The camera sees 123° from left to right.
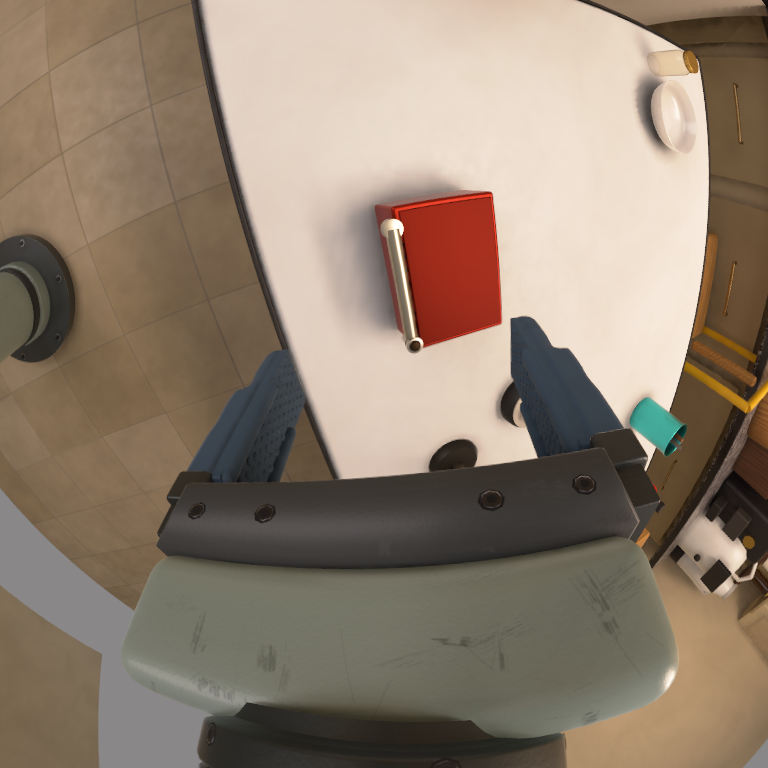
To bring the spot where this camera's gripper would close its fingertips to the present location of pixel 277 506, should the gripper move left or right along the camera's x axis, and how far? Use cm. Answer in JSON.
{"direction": "left", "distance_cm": 2.8}

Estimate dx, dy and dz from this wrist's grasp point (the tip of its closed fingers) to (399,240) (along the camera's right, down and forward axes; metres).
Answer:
(0.009, -0.138, 0.195)

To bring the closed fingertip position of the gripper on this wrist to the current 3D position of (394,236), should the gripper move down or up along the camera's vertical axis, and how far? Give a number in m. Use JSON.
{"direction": "up", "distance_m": 0.140}

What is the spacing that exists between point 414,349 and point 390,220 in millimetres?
148

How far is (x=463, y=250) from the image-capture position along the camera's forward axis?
0.392m

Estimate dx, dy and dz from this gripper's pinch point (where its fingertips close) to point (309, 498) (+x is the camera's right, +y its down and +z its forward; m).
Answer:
(-0.022, 0.033, -0.086)

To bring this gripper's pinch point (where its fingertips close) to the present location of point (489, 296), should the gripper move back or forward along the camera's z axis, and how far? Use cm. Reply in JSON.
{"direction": "forward", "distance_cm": 28.0}

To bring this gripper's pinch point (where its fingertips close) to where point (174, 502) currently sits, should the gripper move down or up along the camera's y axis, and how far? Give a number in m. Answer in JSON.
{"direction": "down", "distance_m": 0.043}

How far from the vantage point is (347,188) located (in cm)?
39.1

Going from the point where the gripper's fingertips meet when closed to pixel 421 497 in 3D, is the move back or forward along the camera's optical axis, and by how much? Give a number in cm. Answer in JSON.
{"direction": "back", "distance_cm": 9.1}

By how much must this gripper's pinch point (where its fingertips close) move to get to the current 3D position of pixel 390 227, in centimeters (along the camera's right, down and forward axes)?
(-0.1, -14.9, 18.7)

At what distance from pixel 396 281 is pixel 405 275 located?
1.2 centimetres

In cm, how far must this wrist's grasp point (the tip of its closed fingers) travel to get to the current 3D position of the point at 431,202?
28.2

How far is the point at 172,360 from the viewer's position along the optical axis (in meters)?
1.128

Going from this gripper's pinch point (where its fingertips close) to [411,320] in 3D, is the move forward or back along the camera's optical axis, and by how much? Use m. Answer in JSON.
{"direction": "forward", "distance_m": 0.244}

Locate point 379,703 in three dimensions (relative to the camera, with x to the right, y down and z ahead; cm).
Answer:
(-0.1, 4.1, 3.3)

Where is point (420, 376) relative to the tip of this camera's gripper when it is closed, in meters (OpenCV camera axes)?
(0.050, -0.002, 0.406)

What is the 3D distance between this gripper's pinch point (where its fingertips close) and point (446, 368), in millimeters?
424

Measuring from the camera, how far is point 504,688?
1.24 inches
